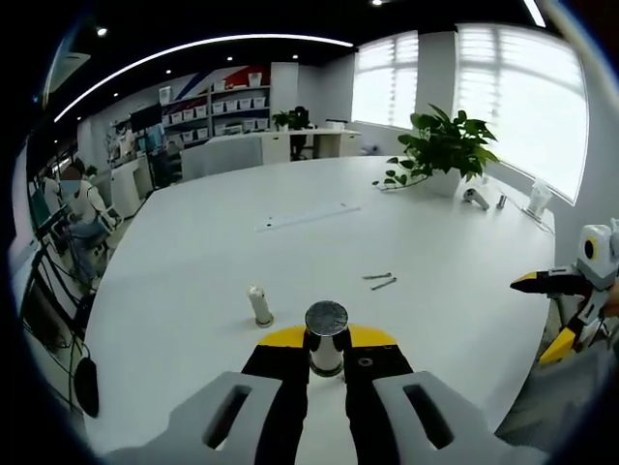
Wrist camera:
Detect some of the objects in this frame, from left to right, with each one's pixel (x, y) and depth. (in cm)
1. white storage bin: [200, 110]; 345.2 cm
2. white storage bin: [231, 105]; 369.3 cm
3. white storage bin: [245, 105]; 384.1 cm
4. white storage bin: [248, 125]; 415.2 cm
5. white storage bin: [254, 78]; 356.8 cm
6. white storage bin: [258, 103]; 395.3 cm
7. white storage bin: [262, 124]; 428.4 cm
8. white cylindrical bottle: [264, 318]; 25.2 cm
9. green potted plant: [281, 120]; 282.4 cm
10. green potted plant: [443, 151]; 58.6 cm

